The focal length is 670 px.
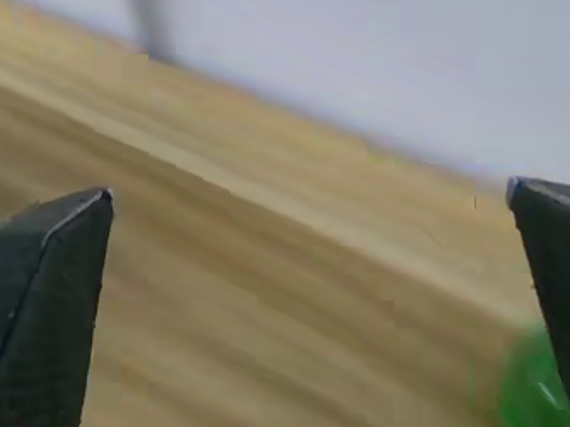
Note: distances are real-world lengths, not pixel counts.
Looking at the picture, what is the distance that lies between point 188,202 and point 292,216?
41 millimetres

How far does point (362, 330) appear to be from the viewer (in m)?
0.233

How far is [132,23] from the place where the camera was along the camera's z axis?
14.02 inches

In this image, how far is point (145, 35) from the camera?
0.357 m

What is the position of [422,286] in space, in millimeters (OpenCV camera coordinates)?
(49, 25, 245)

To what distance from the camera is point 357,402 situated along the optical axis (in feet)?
0.711

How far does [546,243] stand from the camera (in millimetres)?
95

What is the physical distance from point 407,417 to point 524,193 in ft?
0.418

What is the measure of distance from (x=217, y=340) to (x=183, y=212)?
2.21 inches

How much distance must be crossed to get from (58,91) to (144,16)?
0.238 ft

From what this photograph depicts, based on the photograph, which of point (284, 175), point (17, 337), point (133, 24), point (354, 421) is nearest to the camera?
point (17, 337)

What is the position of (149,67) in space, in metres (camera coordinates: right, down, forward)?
(-0.065, -0.070, 0.313)

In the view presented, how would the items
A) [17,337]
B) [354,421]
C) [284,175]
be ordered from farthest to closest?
[284,175] > [354,421] > [17,337]

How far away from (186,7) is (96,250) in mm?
257

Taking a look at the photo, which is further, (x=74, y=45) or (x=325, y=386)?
(x=74, y=45)

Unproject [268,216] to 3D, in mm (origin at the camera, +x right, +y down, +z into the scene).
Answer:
(-6, 0, 263)

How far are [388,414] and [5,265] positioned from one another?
164 millimetres

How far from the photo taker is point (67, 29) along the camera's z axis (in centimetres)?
32.9

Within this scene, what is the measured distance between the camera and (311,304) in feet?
0.784

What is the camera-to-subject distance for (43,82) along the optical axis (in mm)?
306

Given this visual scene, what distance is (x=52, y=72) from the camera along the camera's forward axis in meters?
0.310

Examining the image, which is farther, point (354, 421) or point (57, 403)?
point (354, 421)

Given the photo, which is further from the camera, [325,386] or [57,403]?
[325,386]
